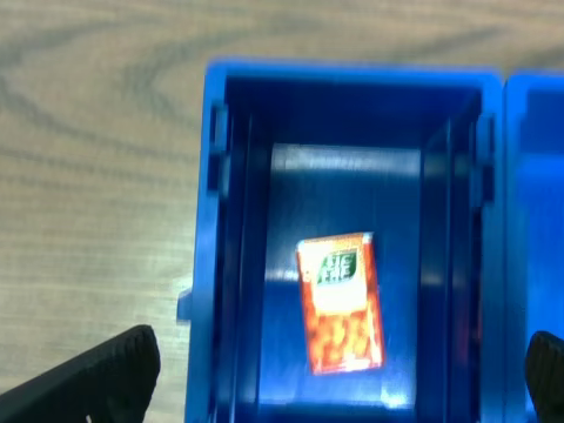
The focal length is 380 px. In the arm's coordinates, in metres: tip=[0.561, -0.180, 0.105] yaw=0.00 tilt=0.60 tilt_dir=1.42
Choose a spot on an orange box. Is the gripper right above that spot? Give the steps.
Orange box: at (341, 302)
Spot straight below the gripper: (328, 313)
Gap right in the picture: about 0.006 m
Gap up in the picture: about 0.005 m
Picture right, in the arm's axes = (cos(yaw), sin(yaw)) = (cos(0.00), sin(0.00)) = (1.000, 0.000)
Picture up, in the arm's axes = (-sin(yaw), cos(yaw)) = (0.000, 1.000)
Move = gap right * picture right + gap up * picture up = 0.006 * (1.000, 0.000) + 0.005 * (0.000, 1.000) = (0.006, 0.005) m
Target = tip + move = (0.561, -0.180) + (0.006, 0.005) = (0.567, -0.175) m
Length of the move = sqrt(0.006^2 + 0.005^2) = 0.008 m
Lined up (within 0.02 m)? 0.008 < 0.02, so yes
